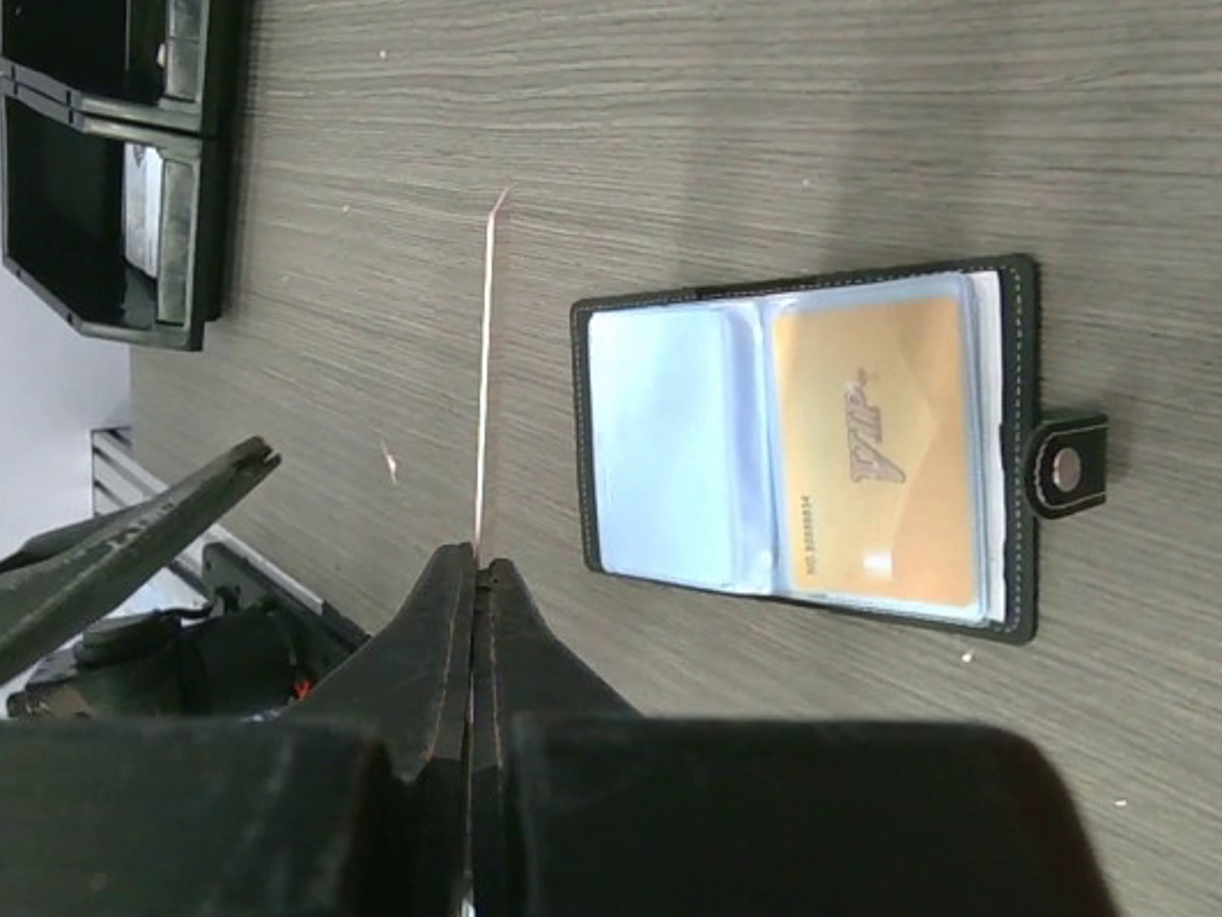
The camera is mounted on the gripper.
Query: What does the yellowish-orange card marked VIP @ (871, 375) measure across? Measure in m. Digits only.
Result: 0.052
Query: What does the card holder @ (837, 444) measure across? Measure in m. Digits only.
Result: 0.100
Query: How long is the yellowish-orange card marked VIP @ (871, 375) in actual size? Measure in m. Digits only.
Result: 0.083
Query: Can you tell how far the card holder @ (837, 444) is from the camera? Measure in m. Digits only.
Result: 0.264
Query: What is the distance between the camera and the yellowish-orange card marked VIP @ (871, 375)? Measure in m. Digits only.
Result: 0.253
